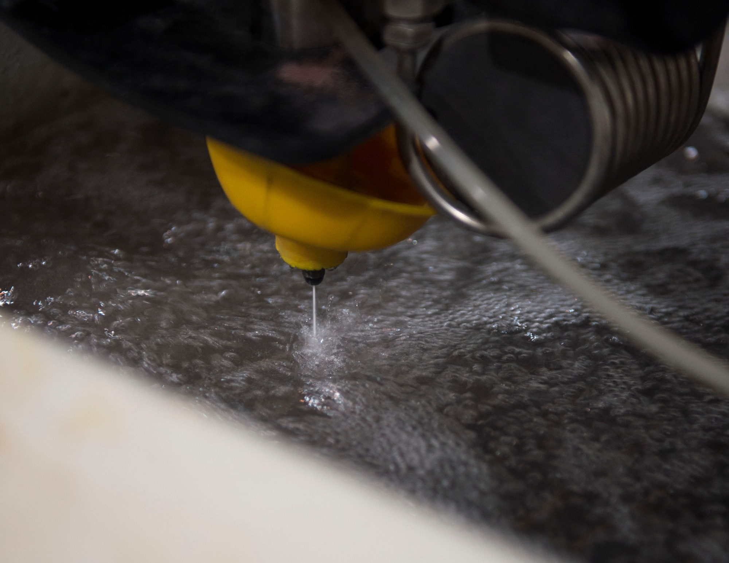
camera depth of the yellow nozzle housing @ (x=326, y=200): 516 millimeters
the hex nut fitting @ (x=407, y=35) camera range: 470 millimeters
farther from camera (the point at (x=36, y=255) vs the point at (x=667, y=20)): the point at (x=36, y=255)
